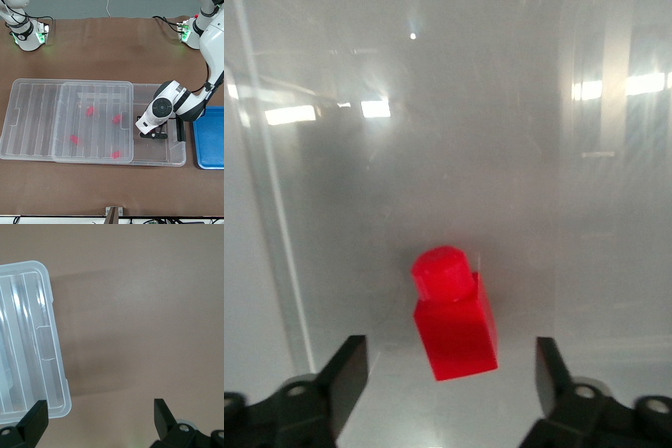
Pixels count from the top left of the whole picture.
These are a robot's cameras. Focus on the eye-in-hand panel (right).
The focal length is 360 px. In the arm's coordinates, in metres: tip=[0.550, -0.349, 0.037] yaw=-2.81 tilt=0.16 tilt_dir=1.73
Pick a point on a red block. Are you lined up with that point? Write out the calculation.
Red block: pixel (452, 322)
Spot straight below the gripper: (450, 364)
Offset right in the picture ~ 0.001 m
Offset up in the picture ~ 0.023 m
Picture right, in the arm's axes = (cos(yaw), sin(yaw)) = (cos(-2.81), sin(-2.81)) = (-0.946, -0.326)
Picture up, in the arm's axes = (-sin(yaw), cos(yaw)) = (0.326, -0.946)
Move = offset right * picture right + offset up * picture up = 0.001 * (-0.946, -0.326) + 0.023 * (0.326, -0.946) = (0.007, -0.022) m
New position = tip + move = (0.550, -0.349) + (0.007, -0.022) = (0.557, -0.371) m
Length of the move = sqrt(0.007**2 + (-0.022)**2) = 0.023 m
Lined up (within 0.02 m)? 0.023 >= 0.02, so no
